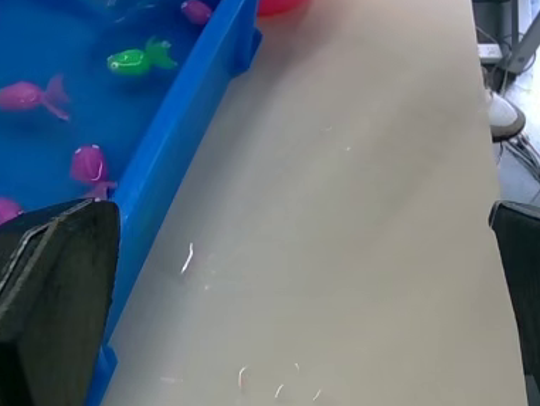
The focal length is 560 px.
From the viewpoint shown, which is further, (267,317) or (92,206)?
(267,317)

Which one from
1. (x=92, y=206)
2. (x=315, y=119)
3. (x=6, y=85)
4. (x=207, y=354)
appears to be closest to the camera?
(x=92, y=206)

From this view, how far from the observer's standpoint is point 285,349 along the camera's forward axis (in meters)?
0.254

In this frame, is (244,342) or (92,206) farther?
(244,342)

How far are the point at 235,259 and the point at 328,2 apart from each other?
241 millimetres

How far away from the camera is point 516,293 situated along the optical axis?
91mm

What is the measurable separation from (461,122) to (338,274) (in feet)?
0.508

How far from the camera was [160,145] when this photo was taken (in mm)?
219

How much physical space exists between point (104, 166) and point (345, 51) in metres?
0.199

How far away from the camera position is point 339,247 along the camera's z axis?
294mm

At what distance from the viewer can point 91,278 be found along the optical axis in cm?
8.2

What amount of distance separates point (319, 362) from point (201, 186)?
11.4cm

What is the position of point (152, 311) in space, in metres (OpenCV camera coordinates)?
(-0.054, 0.050, 0.256)

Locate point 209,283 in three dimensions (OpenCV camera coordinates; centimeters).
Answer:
(-3.0, 3.9, 27.0)

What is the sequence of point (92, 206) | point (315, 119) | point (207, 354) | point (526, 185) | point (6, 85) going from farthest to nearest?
1. point (526, 185)
2. point (315, 119)
3. point (6, 85)
4. point (207, 354)
5. point (92, 206)

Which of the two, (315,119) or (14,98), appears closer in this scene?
(14,98)

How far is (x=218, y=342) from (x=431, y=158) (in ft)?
0.592

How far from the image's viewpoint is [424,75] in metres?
0.397

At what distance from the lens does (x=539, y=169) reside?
134.4cm

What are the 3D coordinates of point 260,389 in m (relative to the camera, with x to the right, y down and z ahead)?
(-0.004, 0.082, 0.241)

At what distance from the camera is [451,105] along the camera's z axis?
381 mm

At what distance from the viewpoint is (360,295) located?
277 mm
